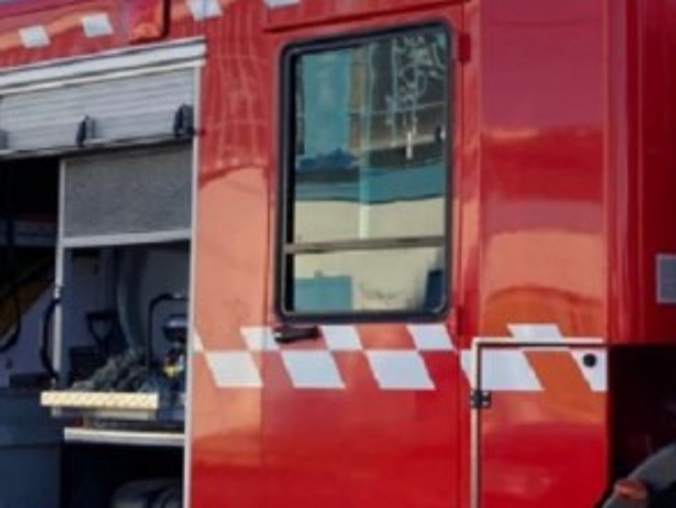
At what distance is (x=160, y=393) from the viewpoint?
20.7ft

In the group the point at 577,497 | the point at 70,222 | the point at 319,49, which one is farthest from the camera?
the point at 70,222

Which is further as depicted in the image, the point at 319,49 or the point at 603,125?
the point at 319,49

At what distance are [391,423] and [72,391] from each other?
1.87 metres

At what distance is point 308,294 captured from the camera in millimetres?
5644

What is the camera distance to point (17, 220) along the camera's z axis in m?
7.07

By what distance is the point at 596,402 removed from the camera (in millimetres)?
4723

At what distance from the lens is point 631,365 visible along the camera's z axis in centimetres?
484

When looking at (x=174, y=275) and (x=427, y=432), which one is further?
(x=174, y=275)

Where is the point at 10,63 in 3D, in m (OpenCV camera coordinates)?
(-1.37, -0.81, 6.90)

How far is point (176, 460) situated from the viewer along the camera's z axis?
21.7ft

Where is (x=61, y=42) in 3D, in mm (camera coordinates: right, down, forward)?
(-1131, -874, 6678)

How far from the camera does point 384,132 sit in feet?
17.8

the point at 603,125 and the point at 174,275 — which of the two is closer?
the point at 603,125

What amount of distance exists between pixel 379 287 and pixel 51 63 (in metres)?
2.05

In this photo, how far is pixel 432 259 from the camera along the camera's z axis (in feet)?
17.1

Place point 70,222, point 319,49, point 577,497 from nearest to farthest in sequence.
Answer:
point 577,497
point 319,49
point 70,222

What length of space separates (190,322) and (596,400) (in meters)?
1.91

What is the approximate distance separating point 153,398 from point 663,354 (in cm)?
219

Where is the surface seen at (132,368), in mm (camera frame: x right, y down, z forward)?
(-828, 463, 6666)

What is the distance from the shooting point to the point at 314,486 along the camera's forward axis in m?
5.52

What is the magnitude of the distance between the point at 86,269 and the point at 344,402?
6.16 ft

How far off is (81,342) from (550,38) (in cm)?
286
